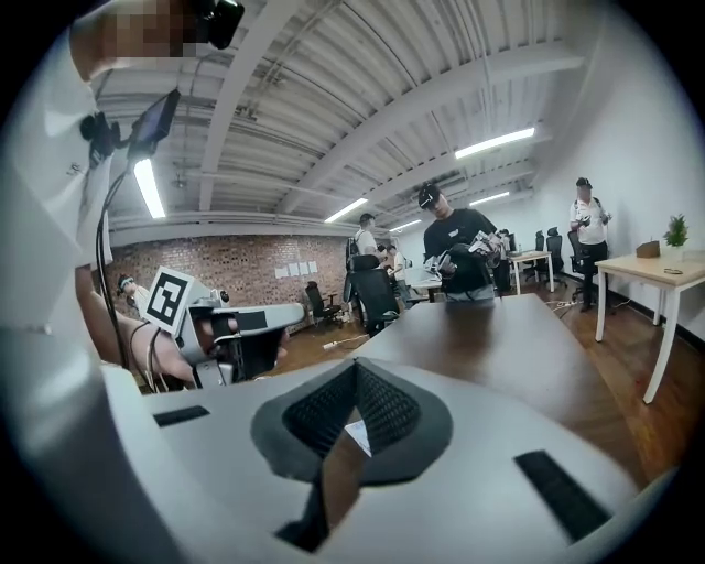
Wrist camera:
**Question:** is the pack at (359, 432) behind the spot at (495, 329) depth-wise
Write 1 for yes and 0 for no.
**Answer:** 0

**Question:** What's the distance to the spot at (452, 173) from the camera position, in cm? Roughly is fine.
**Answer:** Roughly 317 centimetres.

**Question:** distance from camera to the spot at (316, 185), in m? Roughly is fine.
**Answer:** 2.60 metres.

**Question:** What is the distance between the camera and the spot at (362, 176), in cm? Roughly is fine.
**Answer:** Approximately 311 centimetres.

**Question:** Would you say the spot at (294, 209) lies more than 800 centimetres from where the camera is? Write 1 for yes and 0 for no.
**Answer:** 0

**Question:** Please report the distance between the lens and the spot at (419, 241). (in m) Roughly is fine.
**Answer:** Approximately 5.29 metres.

